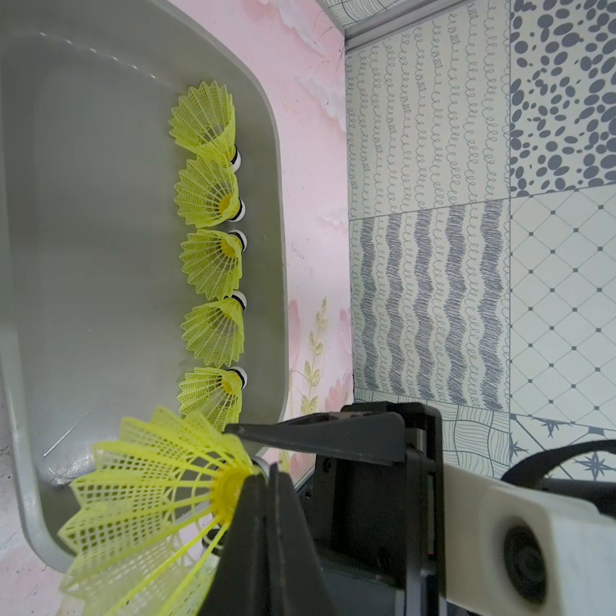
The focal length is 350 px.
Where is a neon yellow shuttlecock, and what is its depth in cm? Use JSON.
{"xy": [213, 249], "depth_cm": 34.0}
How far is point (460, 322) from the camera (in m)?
0.648
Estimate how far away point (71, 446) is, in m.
0.252
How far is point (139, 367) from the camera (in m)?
0.297
